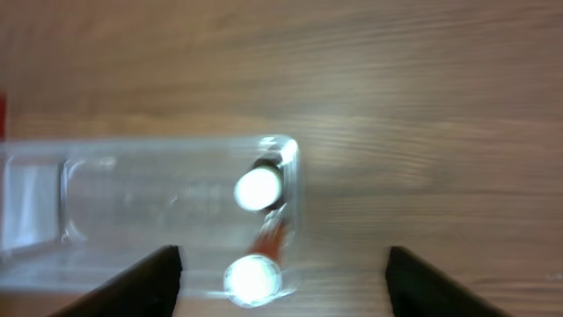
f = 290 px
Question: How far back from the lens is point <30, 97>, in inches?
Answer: The camera is 15 in from point <30, 97>.

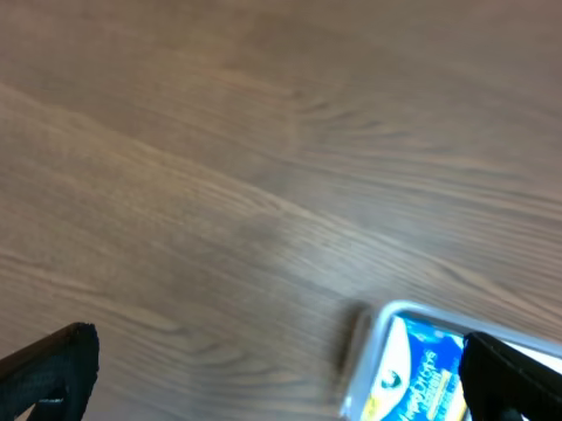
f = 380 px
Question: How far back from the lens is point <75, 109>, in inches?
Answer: The camera is 17 in from point <75, 109>.

